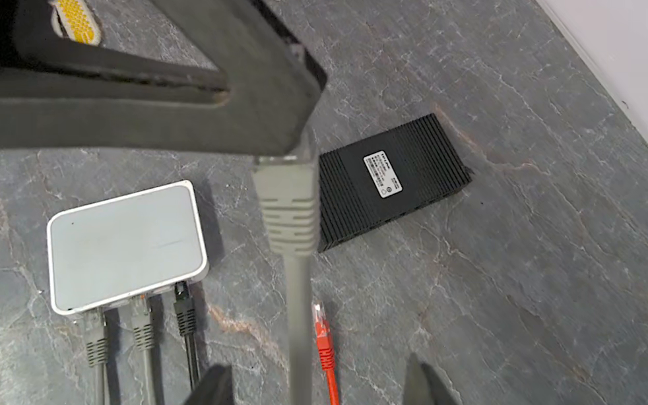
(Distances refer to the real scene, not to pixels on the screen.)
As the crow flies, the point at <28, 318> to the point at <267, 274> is 7 in.
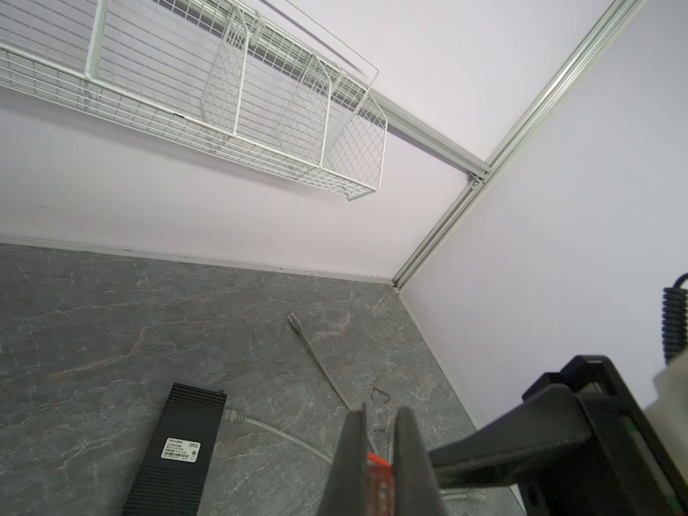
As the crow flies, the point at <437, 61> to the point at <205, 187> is 18 in.
